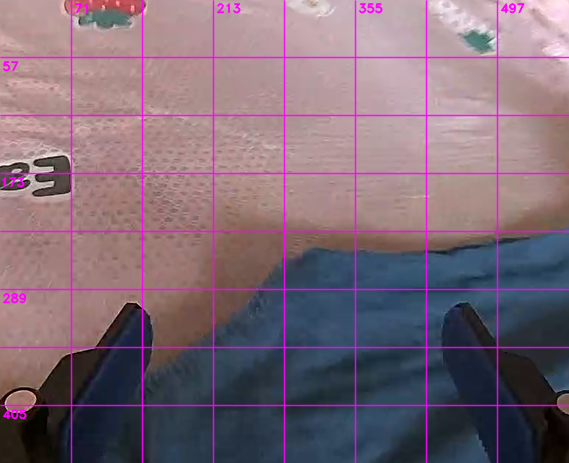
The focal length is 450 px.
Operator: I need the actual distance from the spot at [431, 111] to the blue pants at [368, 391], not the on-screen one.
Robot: roughly 19.5 centimetres
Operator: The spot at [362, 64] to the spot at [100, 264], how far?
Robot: roughly 21.1 centimetres
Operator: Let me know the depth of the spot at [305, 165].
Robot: roughly 22.8 centimetres
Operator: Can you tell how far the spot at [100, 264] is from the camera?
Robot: roughly 17.4 centimetres
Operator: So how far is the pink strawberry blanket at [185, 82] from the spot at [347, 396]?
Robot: roughly 18.1 centimetres
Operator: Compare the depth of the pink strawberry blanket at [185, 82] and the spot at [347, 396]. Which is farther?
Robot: the pink strawberry blanket at [185, 82]
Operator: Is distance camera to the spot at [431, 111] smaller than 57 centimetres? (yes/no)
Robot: yes
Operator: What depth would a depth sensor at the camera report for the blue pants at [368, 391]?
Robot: roughly 15.4 centimetres
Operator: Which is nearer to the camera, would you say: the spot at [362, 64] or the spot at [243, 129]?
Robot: the spot at [243, 129]
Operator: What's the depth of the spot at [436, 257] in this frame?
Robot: roughly 19.5 centimetres
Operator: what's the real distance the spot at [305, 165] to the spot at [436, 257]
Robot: roughly 8.1 centimetres
